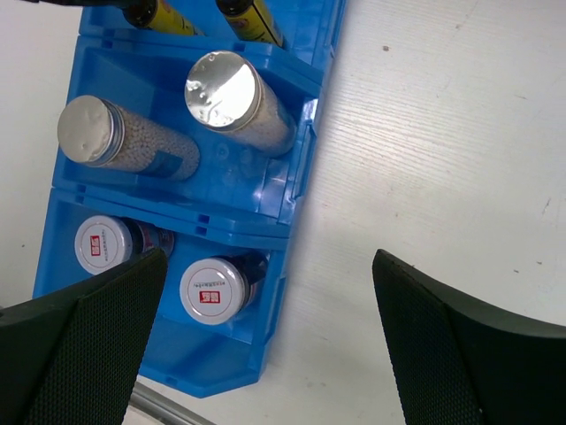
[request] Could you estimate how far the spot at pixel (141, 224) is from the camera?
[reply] 37.6 centimetres
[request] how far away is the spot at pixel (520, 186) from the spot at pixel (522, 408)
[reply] 34.6 centimetres
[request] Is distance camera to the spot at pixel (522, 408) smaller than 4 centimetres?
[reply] nope
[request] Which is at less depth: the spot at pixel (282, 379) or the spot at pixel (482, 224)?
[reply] the spot at pixel (482, 224)
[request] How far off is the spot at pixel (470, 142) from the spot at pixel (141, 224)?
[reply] 35.7 centimetres
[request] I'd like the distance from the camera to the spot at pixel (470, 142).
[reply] 35.1 centimetres
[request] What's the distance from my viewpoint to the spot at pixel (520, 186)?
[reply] 34.0 centimetres
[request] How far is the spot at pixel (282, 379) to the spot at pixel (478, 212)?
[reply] 28.3 centimetres
